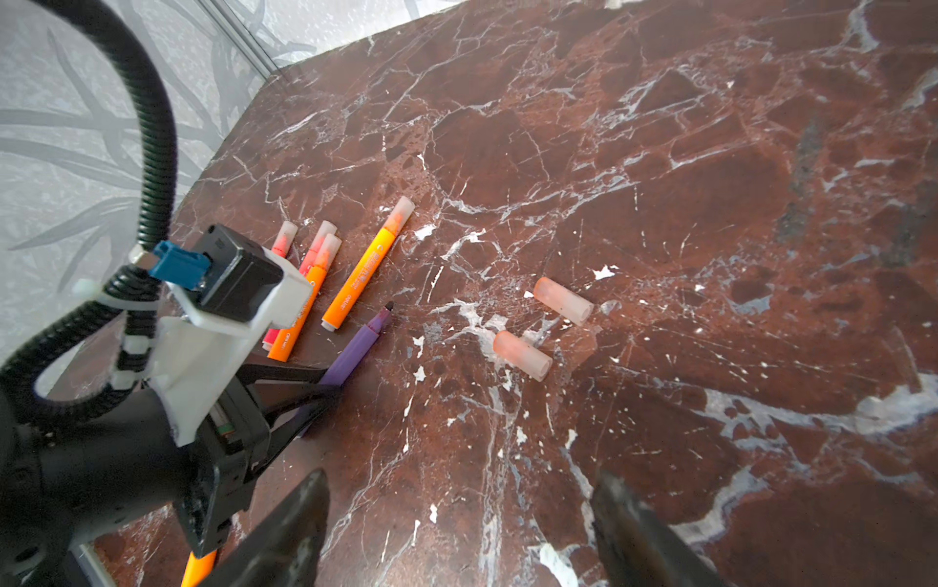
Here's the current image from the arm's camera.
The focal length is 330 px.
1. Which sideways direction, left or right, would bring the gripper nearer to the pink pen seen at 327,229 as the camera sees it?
left
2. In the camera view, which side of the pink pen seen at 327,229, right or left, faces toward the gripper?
right
